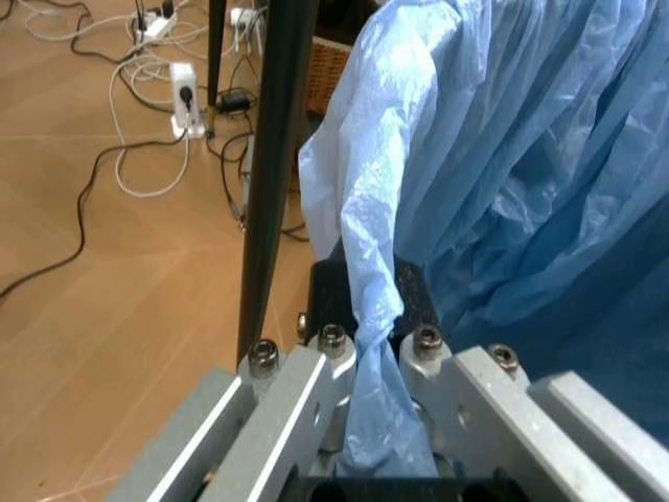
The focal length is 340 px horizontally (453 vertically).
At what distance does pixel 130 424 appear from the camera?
2.094 ft

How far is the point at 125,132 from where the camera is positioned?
1043 millimetres

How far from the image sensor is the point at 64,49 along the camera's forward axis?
119.6 centimetres

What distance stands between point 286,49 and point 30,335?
0.73 metres

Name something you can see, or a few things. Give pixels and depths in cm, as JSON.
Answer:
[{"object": "trash bin", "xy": [502, 188], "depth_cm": 17.3}]

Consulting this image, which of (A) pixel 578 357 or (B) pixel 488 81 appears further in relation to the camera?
(A) pixel 578 357

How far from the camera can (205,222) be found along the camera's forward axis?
927 millimetres

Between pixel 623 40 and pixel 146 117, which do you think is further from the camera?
pixel 146 117

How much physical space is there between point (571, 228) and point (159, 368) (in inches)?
29.26

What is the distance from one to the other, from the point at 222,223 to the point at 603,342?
887 millimetres

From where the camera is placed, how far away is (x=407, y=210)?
5.86 inches

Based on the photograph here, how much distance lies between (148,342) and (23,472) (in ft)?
0.79

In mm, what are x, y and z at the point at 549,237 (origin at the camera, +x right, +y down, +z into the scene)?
(114, -6, 177)

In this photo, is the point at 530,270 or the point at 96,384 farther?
the point at 96,384

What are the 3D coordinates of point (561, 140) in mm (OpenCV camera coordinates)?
(105, -38, 154)

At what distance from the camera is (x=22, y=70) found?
1094mm

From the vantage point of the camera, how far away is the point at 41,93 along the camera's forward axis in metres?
1.06

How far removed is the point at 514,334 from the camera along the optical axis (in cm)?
20.1
